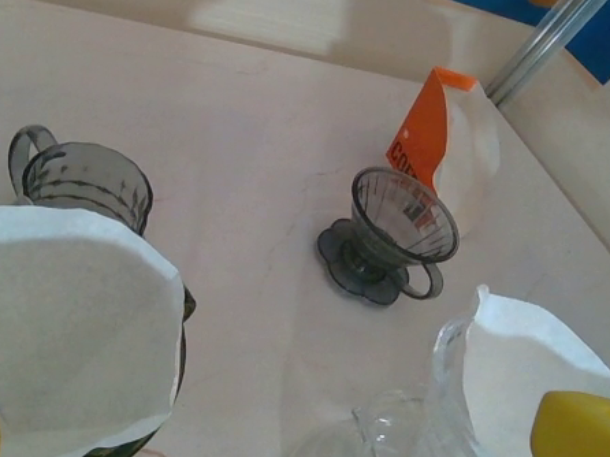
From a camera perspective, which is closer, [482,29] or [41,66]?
[41,66]

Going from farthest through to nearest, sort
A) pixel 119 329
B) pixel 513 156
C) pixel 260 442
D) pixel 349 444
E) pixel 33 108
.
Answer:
1. pixel 513 156
2. pixel 33 108
3. pixel 349 444
4. pixel 260 442
5. pixel 119 329

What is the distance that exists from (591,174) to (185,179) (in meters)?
0.662

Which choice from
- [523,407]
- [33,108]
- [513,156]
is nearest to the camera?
[523,407]

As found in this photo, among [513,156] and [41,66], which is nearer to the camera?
[41,66]

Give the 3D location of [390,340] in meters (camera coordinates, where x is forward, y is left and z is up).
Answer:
(0.479, -0.074, -0.097)

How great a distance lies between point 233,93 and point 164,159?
15.5 centimetres

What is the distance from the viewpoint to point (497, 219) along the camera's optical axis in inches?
27.50

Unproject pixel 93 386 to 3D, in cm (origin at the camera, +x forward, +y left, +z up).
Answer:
(20.5, 8.3, -6.2)

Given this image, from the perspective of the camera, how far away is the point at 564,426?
89 millimetres

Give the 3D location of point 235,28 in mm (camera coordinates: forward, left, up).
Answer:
(689, 90, 261)

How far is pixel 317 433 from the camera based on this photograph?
0.388 meters

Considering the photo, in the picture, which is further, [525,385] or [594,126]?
[594,126]

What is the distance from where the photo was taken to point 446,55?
870 millimetres

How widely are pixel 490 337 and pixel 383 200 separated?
263 millimetres

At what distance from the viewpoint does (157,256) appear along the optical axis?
0.205 meters

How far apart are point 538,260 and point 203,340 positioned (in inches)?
18.21

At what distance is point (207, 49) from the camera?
0.642m

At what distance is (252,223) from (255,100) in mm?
194

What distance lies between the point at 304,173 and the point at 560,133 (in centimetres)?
53.2

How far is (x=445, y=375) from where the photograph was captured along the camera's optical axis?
244mm

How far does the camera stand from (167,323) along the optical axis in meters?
0.191

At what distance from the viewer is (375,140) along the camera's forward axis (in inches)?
27.05
